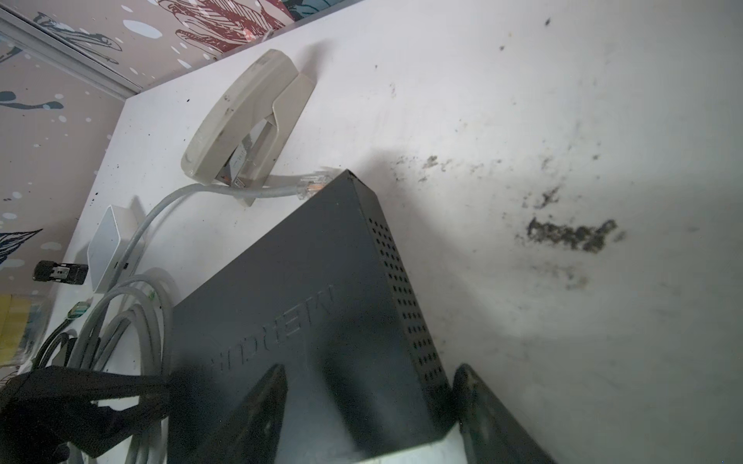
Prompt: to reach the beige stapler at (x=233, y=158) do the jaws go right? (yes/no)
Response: No

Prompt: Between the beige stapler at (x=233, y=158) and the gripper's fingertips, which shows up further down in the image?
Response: The gripper's fingertips

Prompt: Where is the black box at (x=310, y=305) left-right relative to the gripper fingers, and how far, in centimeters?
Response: Left by 2.5 cm

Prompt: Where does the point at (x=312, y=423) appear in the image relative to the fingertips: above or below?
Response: Below

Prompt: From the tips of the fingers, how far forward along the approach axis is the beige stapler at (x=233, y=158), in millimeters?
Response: About 125 mm

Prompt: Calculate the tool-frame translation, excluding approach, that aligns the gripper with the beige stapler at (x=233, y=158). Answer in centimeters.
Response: Left by 9.5 cm, then up by 4.5 cm

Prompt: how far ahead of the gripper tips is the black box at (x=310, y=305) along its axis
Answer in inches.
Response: About 1.1 in

